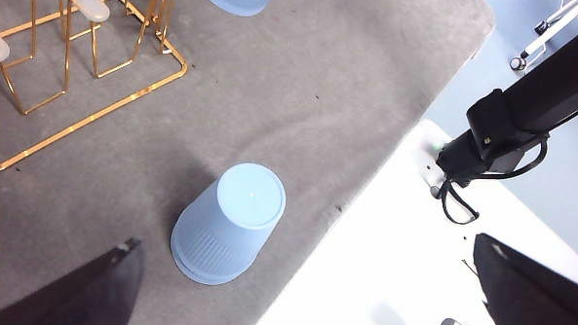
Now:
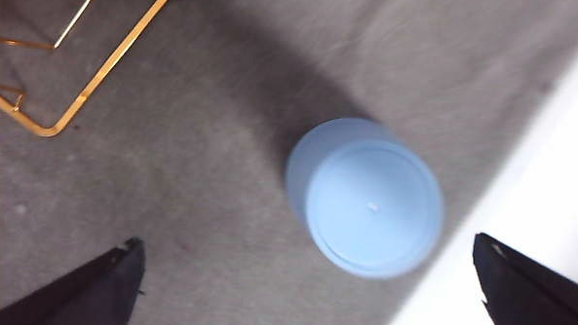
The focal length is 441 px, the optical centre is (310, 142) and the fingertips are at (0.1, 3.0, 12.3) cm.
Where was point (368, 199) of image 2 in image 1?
[252, 192]
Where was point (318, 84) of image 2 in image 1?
[206, 177]
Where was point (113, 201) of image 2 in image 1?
[27, 228]
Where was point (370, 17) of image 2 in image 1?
[245, 147]
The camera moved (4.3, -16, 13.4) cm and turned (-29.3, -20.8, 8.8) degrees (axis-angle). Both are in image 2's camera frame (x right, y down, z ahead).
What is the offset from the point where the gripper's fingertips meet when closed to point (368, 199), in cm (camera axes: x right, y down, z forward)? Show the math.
Match in image 1: (252, 192)
Lens distortion: small
With the camera's turn undone = (252, 192) rotated by (29.3, 20.8, -8.8) degrees = (409, -51)
Parallax in y = -51 - 199 = -250 px
Pixels from centre = -51 - 142 = -193 px
Depth = (focal length × move down - pixels from centre × move ahead) / parallax = (441 × (-16) - (-193) × 13.4) / (-250) = (-7056 - (-2586.2)) / (-250) = -4469.8 / (-250) = 17.9 cm
Right of the camera = (x - centre x) × depth / focal length = (368 - 310) × 17.9 / 441 = 2.4 cm
Down from the camera = (y - centre y) × depth / focal length = (199 - 142) × 17.9 / 441 = 2.3 cm
Offset = (right, down, depth) - fingertips = (2.4, 2.3, 17.9) - (0.1, 3.0, 12.3) = (2.3, -0.7, 5.6) cm
Between the fingers? no
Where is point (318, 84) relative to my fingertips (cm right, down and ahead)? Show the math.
Match in image 1: (206, 177)
Lens distortion: small
With the camera's turn undone = (206, 177) rotated by (29.3, 20.8, -8.8) degrees = (358, -57)
Parallax in y = -57 - 84 = -141 px
Pixels from centre = -57 - 142 = -199 px
Depth = (focal length × move down - pixels from centre × move ahead) / parallax = (441 × (-16) - (-199) × 13.4) / (-141) = (-7056 - (-2666.6)) / (-141) = -4389.4 / (-141) = 31.1 cm
Right of the camera = (x - centre x) × depth / focal length = (318 - 310) × 31.1 / 441 = 0.6 cm
Down from the camera = (y - centre y) × depth / focal length = (84 - 142) × 31.1 / 441 = -4.1 cm
Offset = (right, down, depth) - fingertips = (0.6, -4.1, 31.1) - (0.1, 3.0, 12.3) = (0.5, -7.1, 18.8) cm
Between the fingers? no
